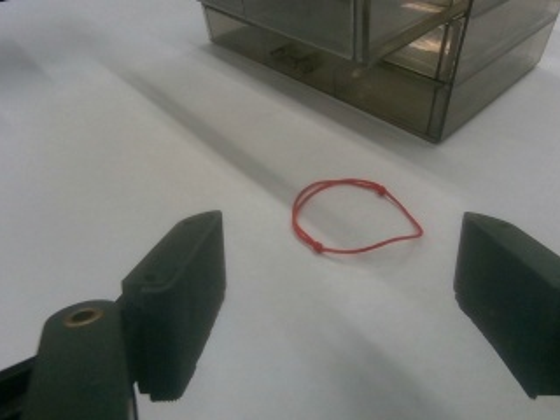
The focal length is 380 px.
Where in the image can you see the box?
(391,53)

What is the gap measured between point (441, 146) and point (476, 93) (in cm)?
3.6

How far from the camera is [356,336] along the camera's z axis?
14.2 centimetres

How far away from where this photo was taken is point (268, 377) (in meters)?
0.14

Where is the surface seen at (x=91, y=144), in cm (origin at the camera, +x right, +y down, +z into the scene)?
(-11.9, -4.2, 25.1)

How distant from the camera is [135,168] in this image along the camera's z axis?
0.23 meters

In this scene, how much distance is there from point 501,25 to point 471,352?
0.537ft

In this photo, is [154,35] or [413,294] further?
[154,35]

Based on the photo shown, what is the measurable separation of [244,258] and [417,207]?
88 mm

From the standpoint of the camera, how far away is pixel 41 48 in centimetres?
37.2

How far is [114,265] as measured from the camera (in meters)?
0.18

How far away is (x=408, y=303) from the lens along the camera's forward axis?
149 mm

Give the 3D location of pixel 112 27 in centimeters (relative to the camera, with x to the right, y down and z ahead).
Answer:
(-16.9, -18.6, 39.7)

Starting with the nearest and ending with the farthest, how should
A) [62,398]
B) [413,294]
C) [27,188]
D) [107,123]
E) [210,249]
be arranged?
[62,398]
[210,249]
[413,294]
[27,188]
[107,123]

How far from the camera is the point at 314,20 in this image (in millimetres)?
149

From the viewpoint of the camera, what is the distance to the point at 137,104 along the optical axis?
0.925 feet

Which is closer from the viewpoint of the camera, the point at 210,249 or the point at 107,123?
the point at 210,249

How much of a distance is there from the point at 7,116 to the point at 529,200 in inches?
13.43
